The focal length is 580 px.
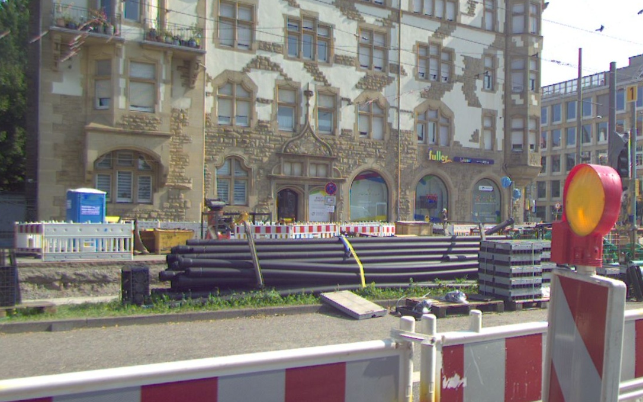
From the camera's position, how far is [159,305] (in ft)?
24.0

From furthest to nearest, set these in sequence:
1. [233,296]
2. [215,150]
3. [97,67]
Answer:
[215,150] > [97,67] > [233,296]

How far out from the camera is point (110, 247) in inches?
622

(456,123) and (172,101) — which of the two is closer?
(172,101)

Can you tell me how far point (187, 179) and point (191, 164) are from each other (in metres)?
0.72

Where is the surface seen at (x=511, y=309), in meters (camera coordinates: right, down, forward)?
(2.62, 1.43, 7.83)

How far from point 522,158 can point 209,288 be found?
31401mm

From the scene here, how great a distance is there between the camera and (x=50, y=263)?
48.1ft

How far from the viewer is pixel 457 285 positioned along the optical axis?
824 cm

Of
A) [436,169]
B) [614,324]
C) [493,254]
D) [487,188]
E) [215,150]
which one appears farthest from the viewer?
[487,188]

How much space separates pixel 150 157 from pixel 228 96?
477cm

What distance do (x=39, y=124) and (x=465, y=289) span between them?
71.2ft

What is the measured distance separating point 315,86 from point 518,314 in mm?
24372

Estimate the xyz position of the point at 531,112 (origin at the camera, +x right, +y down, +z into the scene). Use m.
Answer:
(13.39, -5.44, 36.19)

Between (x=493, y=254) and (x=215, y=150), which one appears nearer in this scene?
(x=493, y=254)

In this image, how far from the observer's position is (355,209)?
32485 millimetres

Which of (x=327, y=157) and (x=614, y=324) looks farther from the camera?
(x=327, y=157)

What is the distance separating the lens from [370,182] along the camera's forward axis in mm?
32889

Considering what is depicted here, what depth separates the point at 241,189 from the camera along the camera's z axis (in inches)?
1150

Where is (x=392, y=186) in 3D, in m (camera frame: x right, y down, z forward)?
(4.01, -0.77, 32.60)

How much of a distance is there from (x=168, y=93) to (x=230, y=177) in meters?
4.66

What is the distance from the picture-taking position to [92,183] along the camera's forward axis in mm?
21104

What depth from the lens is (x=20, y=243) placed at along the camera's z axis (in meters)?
20.2
